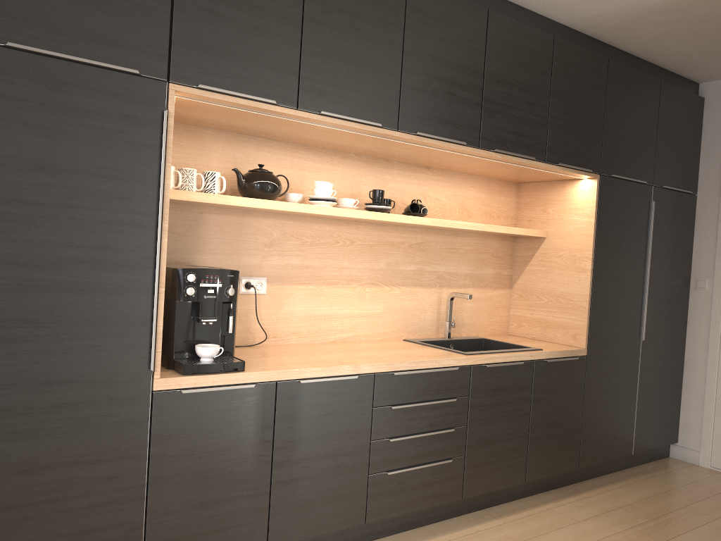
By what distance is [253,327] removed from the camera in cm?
310

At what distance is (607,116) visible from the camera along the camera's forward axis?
375cm

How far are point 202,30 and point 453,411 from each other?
2.07 meters

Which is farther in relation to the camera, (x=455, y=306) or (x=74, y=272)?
(x=455, y=306)

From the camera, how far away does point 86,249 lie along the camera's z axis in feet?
6.76

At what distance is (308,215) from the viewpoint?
3114 mm

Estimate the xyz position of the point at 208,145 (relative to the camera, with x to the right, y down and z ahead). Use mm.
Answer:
(-708, -581, 2902)

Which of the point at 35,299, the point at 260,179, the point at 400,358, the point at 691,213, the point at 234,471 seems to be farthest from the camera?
the point at 691,213

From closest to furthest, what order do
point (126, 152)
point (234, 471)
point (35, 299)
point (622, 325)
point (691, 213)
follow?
point (35, 299)
point (126, 152)
point (234, 471)
point (622, 325)
point (691, 213)

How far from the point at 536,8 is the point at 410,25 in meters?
0.93

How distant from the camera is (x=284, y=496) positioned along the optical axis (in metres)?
2.57

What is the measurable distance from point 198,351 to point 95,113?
932mm

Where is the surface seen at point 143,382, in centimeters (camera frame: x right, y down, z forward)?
(-76, 39, 220)

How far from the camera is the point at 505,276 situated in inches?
165

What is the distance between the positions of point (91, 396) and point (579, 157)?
9.36 feet

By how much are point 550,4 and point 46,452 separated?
3088mm

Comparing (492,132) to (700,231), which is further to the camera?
(700,231)

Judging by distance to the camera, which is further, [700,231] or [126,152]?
[700,231]

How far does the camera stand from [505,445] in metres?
3.38

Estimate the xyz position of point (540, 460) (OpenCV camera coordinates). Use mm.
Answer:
(1027, 1083, 3565)

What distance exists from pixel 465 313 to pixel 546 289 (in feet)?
1.79

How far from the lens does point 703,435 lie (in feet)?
14.3

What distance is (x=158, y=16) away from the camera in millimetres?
2153
